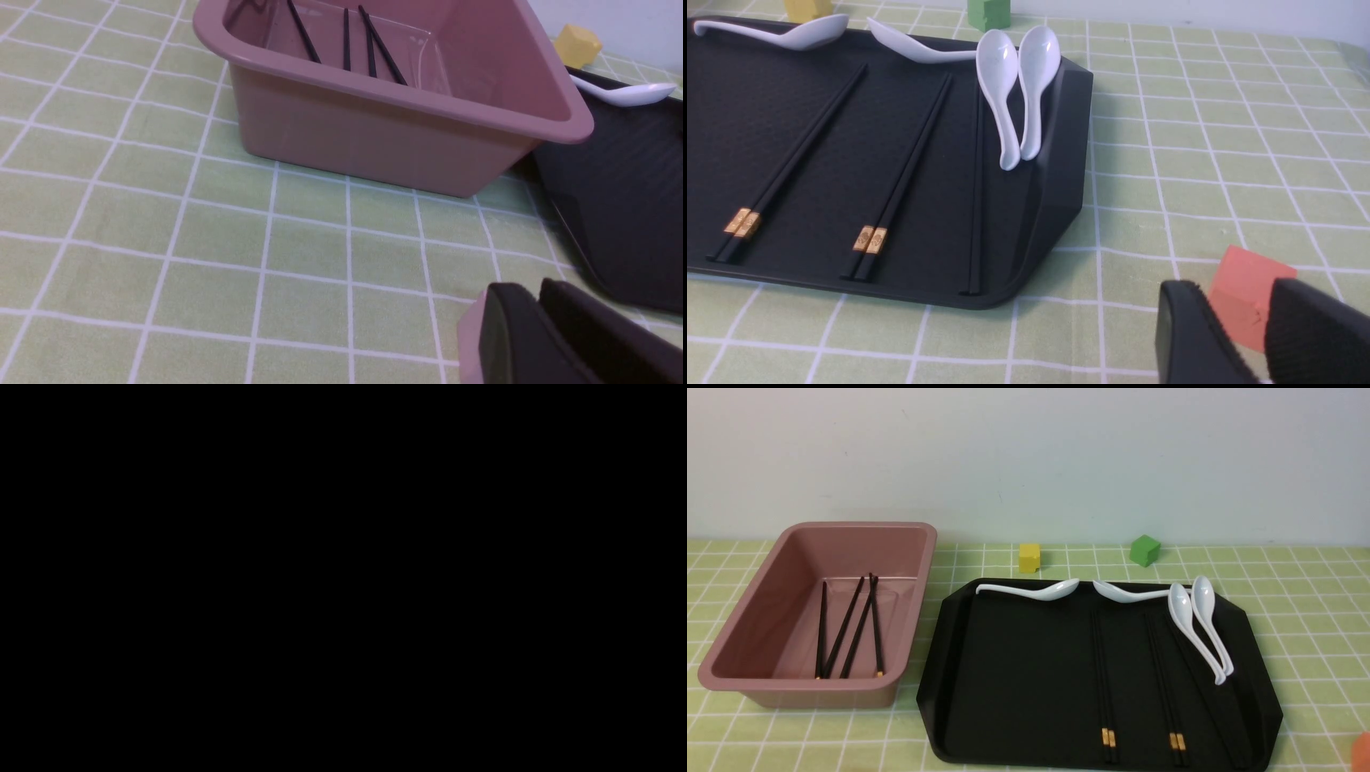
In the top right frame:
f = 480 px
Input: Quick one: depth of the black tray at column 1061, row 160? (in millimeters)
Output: Roughly 341 mm
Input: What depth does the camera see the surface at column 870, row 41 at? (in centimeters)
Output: Roughly 52.2 cm
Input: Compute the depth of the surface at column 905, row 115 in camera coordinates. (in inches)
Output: Roughly 16.8 in
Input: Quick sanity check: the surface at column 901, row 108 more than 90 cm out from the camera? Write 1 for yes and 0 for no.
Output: 0
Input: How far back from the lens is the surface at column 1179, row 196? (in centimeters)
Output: Roughly 37.7 cm
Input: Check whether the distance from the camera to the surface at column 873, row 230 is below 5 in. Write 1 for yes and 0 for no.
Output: 0
